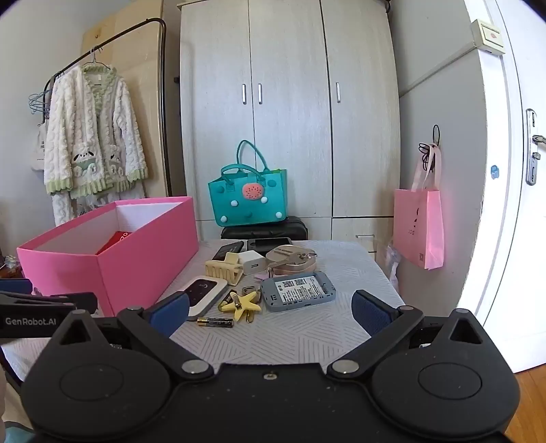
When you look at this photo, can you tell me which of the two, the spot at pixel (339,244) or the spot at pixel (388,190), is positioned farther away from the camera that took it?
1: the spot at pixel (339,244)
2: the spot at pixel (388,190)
2
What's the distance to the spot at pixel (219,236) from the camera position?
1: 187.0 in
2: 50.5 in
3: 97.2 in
2
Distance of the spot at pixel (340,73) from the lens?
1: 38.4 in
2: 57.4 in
1
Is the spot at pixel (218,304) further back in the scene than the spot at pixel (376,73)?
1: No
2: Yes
1
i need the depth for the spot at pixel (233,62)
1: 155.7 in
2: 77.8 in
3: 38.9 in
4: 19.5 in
3
